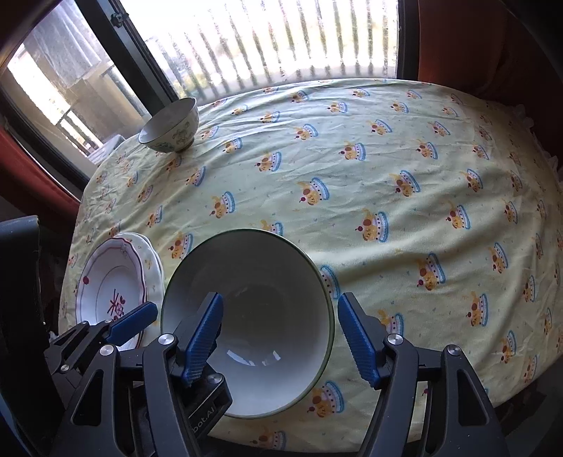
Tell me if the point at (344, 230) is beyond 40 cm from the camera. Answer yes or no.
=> no
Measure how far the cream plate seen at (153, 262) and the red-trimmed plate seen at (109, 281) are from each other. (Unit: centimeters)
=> 11.4 cm
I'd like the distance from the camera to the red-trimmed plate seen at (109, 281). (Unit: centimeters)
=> 23.9 cm
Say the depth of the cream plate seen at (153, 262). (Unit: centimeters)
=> 21.3 cm
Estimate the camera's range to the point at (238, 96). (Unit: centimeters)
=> 39.3 cm
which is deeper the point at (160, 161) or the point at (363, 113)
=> the point at (160, 161)
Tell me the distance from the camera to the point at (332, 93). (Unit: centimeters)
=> 33.0 cm
